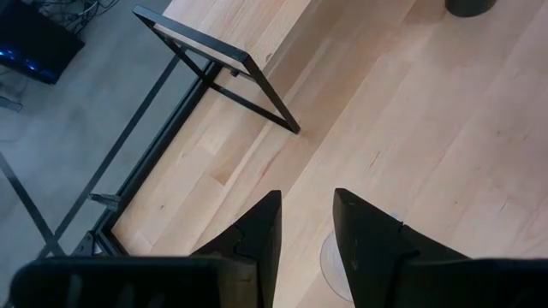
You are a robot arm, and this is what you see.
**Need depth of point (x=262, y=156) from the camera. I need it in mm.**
426 millimeters

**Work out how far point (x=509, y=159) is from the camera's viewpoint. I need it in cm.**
31.2 centimeters

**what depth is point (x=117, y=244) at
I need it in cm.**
47.1 centimeters

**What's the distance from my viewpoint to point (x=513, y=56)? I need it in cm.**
34.1 centimeters

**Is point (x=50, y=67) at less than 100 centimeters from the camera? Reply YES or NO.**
NO

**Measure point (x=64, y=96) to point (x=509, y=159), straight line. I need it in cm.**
268.7 centimeters

